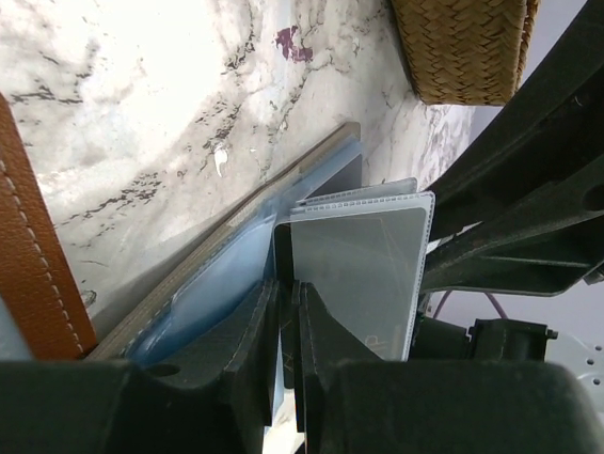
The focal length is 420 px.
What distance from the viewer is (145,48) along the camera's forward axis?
8.8cm

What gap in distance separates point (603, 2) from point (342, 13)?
0.290ft

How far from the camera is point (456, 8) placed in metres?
0.19

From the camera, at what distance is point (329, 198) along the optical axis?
6.07 inches

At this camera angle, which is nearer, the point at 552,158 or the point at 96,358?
the point at 96,358

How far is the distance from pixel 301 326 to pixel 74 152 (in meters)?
0.06

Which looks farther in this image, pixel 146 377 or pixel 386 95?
pixel 386 95

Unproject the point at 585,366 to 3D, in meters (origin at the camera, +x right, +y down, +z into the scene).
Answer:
(0.261, 0.129, 0.377)

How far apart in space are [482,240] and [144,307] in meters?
0.12

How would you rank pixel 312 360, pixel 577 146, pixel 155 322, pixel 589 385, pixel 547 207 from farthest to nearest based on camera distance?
pixel 589 385
pixel 577 146
pixel 547 207
pixel 155 322
pixel 312 360

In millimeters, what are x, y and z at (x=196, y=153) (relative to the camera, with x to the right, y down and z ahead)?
(-27, -19, 109)

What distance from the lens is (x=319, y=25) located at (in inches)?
6.00

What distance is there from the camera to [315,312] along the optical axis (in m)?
0.11

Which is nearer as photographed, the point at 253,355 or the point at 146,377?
the point at 146,377

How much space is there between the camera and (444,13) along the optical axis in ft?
0.64

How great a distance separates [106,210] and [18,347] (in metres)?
0.03

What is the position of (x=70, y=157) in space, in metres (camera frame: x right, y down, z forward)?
(-0.043, -0.013, 0.078)

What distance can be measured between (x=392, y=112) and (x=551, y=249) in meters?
0.13

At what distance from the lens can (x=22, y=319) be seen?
0.225 feet

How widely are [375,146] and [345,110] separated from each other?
55 millimetres

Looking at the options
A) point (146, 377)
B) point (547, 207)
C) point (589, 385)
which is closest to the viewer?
point (146, 377)

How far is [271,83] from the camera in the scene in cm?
13.3

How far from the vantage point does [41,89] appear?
0.233 ft
